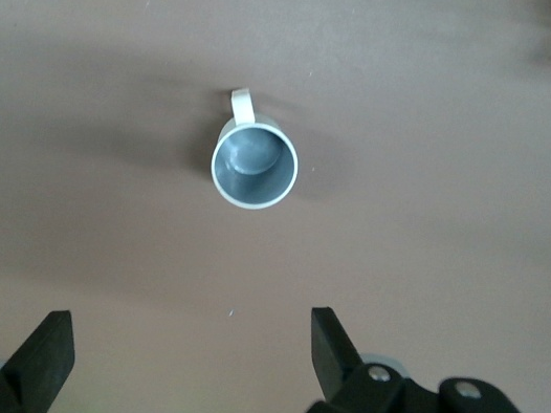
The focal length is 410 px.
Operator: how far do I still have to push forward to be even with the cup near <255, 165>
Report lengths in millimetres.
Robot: 319 millimetres
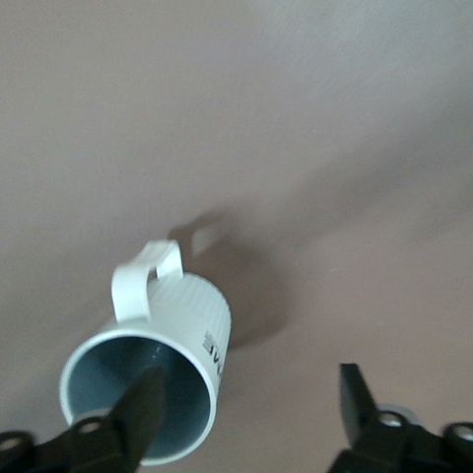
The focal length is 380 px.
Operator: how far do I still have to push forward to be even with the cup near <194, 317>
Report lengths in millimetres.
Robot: 41 millimetres
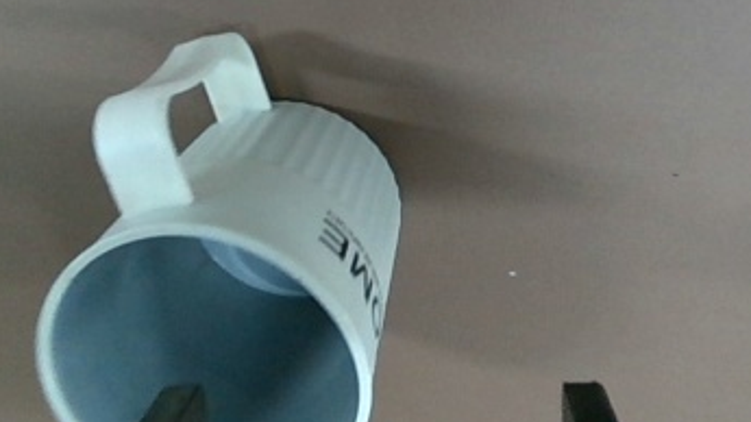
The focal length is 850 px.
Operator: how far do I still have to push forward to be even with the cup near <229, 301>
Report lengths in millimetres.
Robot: 116 millimetres
